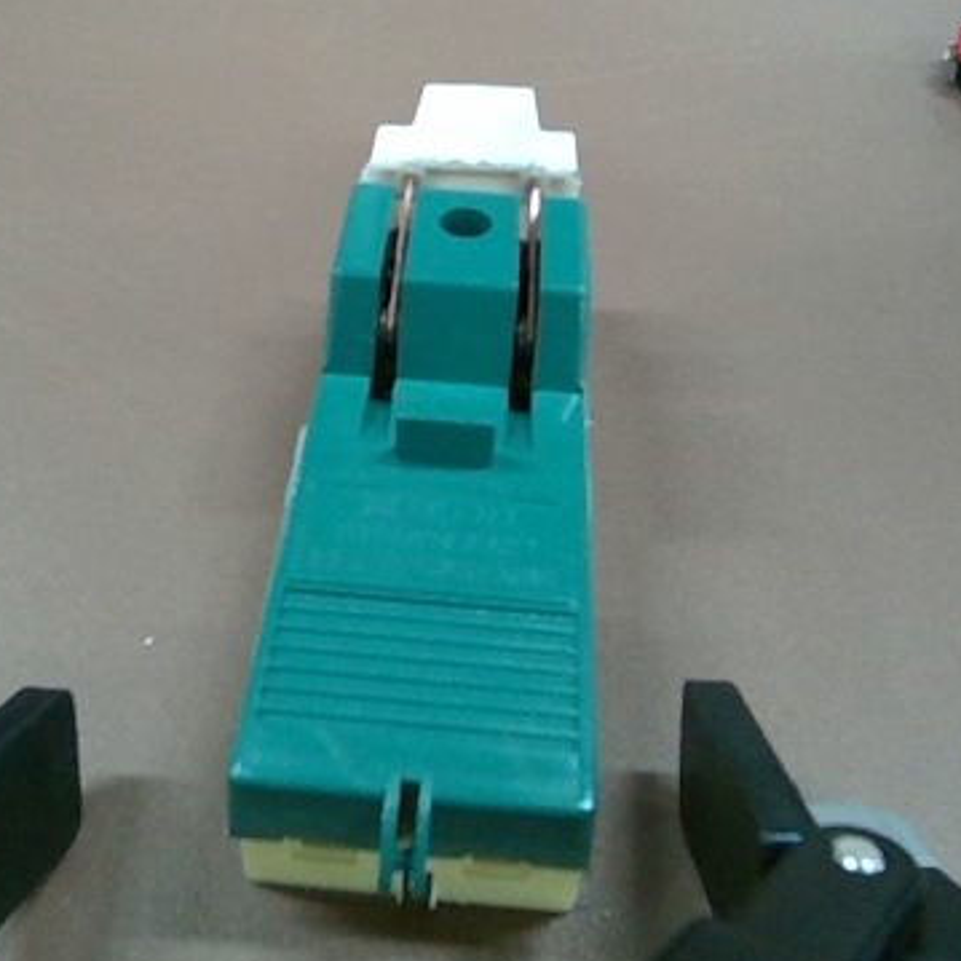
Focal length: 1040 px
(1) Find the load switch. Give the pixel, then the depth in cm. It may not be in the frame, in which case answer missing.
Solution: (426, 576), 13.9 centimeters
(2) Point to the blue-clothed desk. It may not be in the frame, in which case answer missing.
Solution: missing
